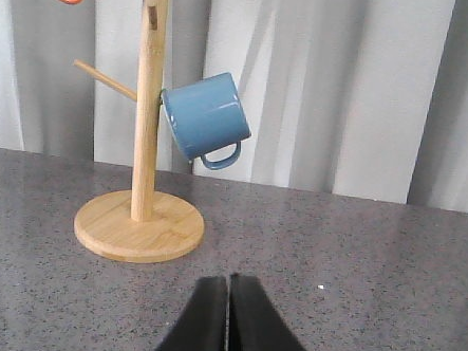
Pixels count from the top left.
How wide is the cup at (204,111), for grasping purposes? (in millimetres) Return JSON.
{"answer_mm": 66}
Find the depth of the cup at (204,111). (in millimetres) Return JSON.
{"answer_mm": 465}
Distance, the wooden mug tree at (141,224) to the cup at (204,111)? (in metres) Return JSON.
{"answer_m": 0.139}
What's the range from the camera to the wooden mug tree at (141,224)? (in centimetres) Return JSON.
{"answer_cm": 52.5}
